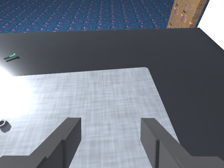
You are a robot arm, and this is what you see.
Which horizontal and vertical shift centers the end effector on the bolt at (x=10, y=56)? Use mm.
275 mm left, 97 mm up
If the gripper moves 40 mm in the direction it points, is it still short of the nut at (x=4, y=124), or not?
yes
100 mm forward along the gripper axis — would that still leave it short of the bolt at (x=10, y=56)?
yes
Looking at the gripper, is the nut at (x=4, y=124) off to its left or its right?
left
